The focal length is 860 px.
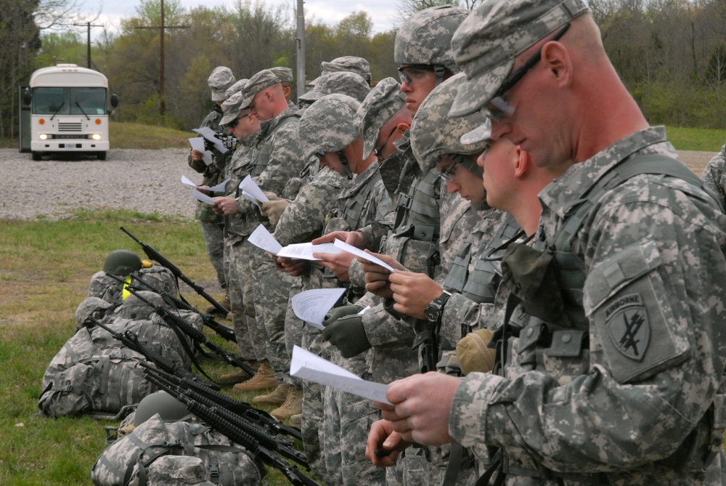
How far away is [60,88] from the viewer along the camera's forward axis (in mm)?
23656

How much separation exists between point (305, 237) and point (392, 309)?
239 centimetres

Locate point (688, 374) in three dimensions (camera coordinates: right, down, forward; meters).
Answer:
(0.55, 0.22, 1.46)

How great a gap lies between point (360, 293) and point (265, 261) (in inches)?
95.0

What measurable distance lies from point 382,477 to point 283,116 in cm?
384

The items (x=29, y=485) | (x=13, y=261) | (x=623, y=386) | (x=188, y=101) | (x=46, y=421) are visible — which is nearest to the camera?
(x=623, y=386)

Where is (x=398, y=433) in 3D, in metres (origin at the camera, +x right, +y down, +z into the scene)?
(0.08, 0.44, 2.00)

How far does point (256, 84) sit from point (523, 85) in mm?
5633

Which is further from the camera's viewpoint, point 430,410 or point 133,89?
point 133,89

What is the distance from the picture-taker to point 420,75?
3.84 meters

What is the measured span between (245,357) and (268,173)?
71.5 inches

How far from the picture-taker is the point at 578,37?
5.58 feet

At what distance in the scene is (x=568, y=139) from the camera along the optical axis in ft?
5.69

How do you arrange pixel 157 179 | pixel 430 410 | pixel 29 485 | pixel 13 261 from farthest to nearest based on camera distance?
1. pixel 157 179
2. pixel 13 261
3. pixel 29 485
4. pixel 430 410

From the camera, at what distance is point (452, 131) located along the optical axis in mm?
2930

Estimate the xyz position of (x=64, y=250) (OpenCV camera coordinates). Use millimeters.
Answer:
(-4622, 112, 13289)

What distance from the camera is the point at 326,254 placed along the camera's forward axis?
13.4 ft

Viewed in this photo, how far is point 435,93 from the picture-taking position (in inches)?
123

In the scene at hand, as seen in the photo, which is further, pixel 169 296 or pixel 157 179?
pixel 157 179

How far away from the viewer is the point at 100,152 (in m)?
25.6

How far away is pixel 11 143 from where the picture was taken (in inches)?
1230

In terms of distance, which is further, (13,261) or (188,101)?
(188,101)

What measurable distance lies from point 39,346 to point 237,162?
8.36ft
